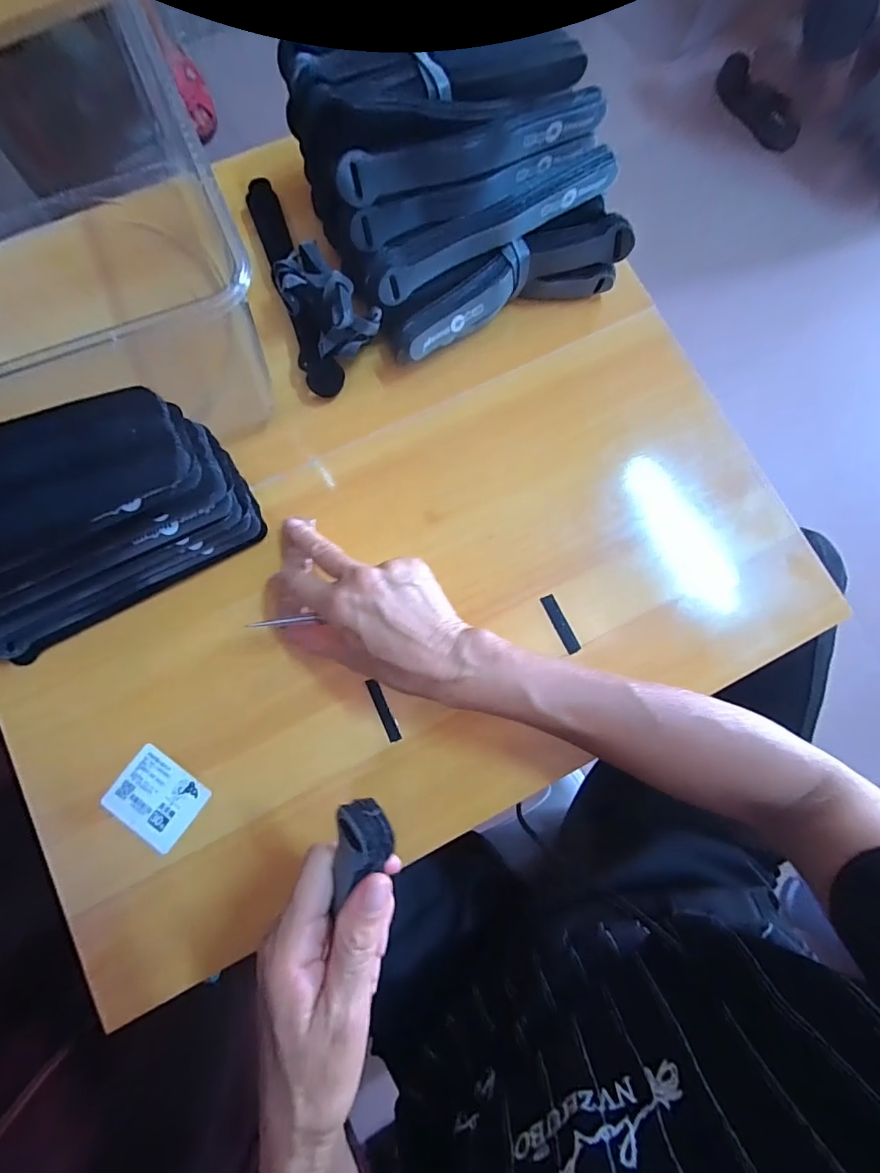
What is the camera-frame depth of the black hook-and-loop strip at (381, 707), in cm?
34.0
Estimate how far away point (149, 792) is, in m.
0.327
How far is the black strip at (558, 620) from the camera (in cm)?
35.7
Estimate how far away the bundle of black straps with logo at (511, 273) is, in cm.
37.5
